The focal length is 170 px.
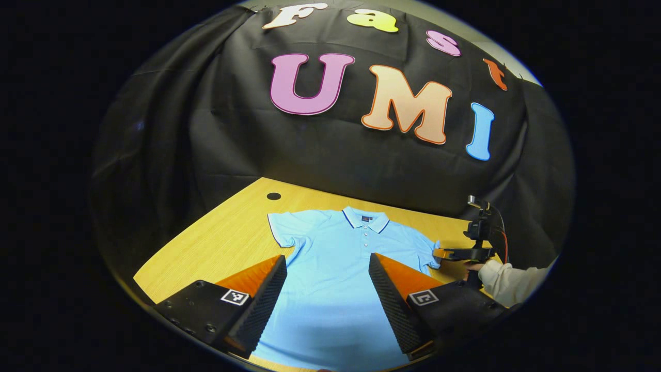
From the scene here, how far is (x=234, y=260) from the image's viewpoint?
290 millimetres

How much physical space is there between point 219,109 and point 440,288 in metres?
0.858

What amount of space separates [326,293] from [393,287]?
0.768 ft

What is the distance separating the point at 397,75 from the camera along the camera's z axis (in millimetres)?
408

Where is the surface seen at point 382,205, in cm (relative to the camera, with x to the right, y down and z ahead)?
(20.7, 7.0, 63.5)

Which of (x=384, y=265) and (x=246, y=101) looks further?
(x=246, y=101)

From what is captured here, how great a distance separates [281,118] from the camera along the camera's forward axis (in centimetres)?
54.7

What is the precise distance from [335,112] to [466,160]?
1.824 feet

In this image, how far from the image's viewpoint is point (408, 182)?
1.915 feet

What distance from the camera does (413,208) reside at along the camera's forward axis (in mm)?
626

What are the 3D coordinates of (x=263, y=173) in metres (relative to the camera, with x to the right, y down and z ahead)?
(-0.293, -0.079, 0.673)

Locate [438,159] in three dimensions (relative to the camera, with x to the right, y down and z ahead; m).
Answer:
(0.406, -0.128, 0.520)

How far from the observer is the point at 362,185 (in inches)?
24.67

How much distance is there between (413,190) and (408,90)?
17.03 inches

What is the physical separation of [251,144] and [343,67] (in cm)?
49.5

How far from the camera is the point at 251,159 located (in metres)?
0.639

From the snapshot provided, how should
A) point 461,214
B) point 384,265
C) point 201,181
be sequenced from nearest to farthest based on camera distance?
point 384,265 → point 461,214 → point 201,181

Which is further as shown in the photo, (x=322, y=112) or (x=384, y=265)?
(x=322, y=112)

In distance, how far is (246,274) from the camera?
10.0 centimetres

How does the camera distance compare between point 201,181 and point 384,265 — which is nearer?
point 384,265

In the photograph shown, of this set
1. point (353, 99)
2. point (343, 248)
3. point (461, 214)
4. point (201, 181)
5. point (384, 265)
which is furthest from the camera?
point (201, 181)

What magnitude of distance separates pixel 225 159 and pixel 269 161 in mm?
218

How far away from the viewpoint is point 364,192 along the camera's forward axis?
637 mm
